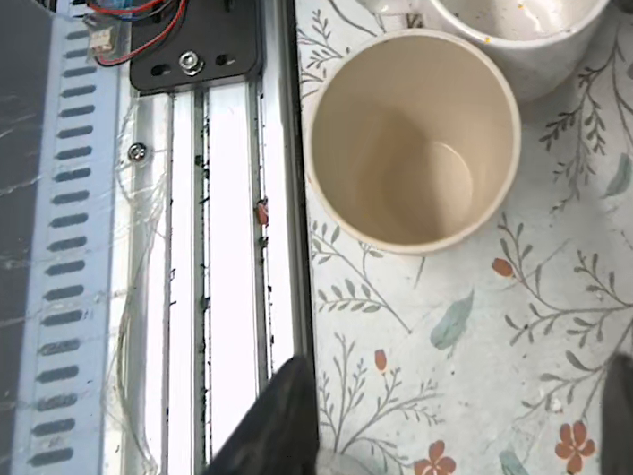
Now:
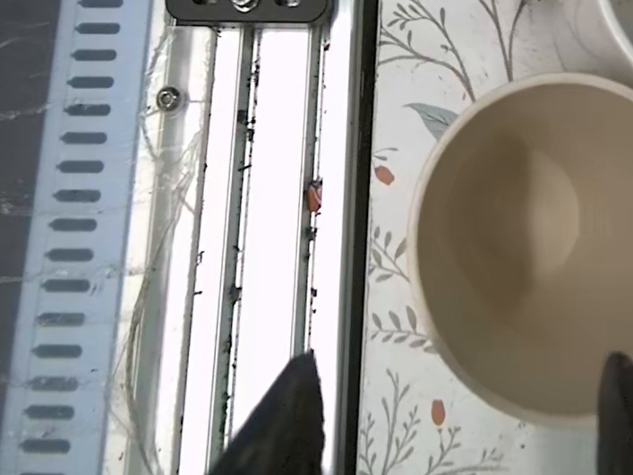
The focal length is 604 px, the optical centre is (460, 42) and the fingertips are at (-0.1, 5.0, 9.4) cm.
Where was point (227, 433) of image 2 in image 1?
[209, 422]
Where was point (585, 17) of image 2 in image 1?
[426, 9]
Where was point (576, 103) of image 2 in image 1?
[420, 59]
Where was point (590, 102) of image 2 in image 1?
[418, 52]
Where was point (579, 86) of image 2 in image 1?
[404, 38]
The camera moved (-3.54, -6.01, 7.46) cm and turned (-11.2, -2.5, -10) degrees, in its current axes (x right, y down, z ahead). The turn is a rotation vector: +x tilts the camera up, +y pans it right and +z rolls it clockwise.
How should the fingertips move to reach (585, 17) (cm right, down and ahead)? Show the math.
Same point in image 1: (426, 9)
Lens distortion: small
With the camera's turn undone = (426, 9) rotated by (11.2, 2.5, 10) degrees = (469, -115)
Parallax in y = -115 − 17 = -132 px
Pixels from centre = -115 − 42 = -157 px
Depth = (focal length × move down − pixels from centre × move ahead) ÷ parallax = (604 × (-6.01) − (-157) × 7.46) ÷ (-132) = (-3630.04 − (-1171.22)) ÷ (-132) = -2458.82 ÷ (-132) = 18.6 cm
Right of the camera = (x − centre x) × depth ÷ focal length = (585 − 460) × 18.6 ÷ 604 = 3.8 cm
Down from the camera = (y − centre y) × depth ÷ focal length = (17 − 42) × 18.6 ÷ 604 = -0.8 cm
From the fingertips = (right, down, depth) − fingertips = (3.8, -0.8, 18.6) − (-0.1, 5.0, 9.4) = (3.9, -5.8, 9.2) cm
Between the fingers? no
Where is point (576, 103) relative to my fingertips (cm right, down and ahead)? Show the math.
Same point in image 1: (420, 59)
Lens distortion: small
With the camera's turn undone = (420, 59) rotated by (11.2, 2.5, 10) degrees = (454, -64)
Parallax in y = -64 − 103 = -167 px
Pixels from centre = -64 − 42 = -106 px
Depth = (focal length × move down − pixels from centre × move ahead) ÷ parallax = (604 × (-6.01) − (-106) × 7.46) ÷ (-167) = (-3630.04 − (-790.76)) ÷ (-167) = -2839.28 ÷ (-167) = 17.0 cm
Right of the camera = (x − centre x) × depth ÷ focal length = (576 − 460) × 17.0 ÷ 604 = 3.3 cm
Down from the camera = (y − centre y) × depth ÷ focal length = (103 − 42) × 17.0 ÷ 604 = 1.7 cm
From the fingertips = (right, down, depth) − fingertips = (3.3, 1.7, 17.0) − (-0.1, 5.0, 9.4) = (3.4, -3.3, 7.6) cm
Between the fingers? no
